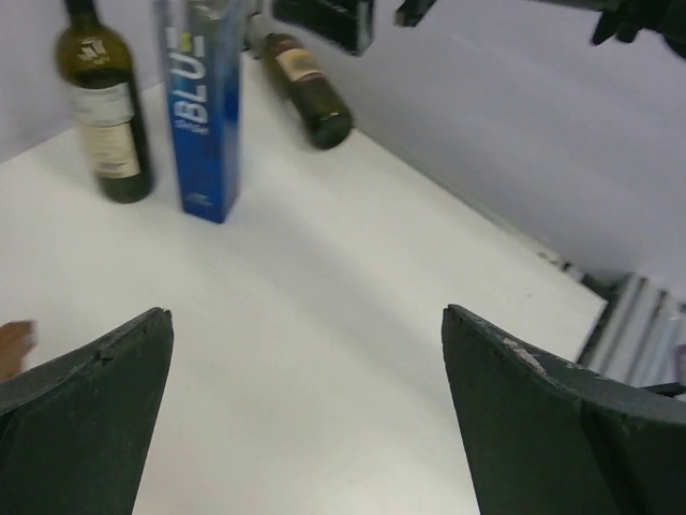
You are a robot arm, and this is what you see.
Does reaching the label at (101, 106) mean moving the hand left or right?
Left

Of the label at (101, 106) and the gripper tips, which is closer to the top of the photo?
The label at (101, 106)

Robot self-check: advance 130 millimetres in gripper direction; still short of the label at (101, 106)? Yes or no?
Yes

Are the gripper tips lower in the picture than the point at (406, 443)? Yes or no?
No

